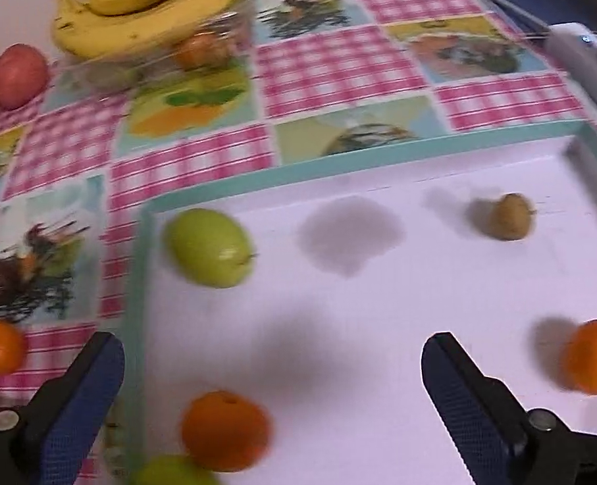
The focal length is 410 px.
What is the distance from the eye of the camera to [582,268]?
0.189m

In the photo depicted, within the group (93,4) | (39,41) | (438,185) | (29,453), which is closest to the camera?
(29,453)

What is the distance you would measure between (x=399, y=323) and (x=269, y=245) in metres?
0.084

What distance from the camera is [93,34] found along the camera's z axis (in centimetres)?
27.6

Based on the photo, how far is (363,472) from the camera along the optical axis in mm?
159

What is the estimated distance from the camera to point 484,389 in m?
0.079

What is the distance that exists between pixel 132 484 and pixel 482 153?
0.258 metres

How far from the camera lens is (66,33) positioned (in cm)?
27.4

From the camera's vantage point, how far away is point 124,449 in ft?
0.501

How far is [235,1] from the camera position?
30.4 centimetres

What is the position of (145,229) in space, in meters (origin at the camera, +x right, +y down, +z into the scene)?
(-0.087, -0.007, 0.219)

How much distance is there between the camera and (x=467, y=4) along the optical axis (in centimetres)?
34.5

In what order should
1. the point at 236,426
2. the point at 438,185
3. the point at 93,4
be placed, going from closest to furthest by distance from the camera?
the point at 236,426
the point at 438,185
the point at 93,4

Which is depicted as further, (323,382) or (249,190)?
(249,190)

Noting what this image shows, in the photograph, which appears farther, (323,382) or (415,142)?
(415,142)

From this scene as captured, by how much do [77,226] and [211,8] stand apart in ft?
0.687

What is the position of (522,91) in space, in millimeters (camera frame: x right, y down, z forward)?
(173, -112, 257)

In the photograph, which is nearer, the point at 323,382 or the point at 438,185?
the point at 323,382

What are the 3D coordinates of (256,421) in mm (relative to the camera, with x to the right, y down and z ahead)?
(-16, 73, 153)

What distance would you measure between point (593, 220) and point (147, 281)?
270 millimetres

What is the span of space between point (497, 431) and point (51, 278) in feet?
0.892

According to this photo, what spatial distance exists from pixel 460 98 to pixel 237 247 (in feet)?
0.631

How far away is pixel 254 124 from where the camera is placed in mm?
275
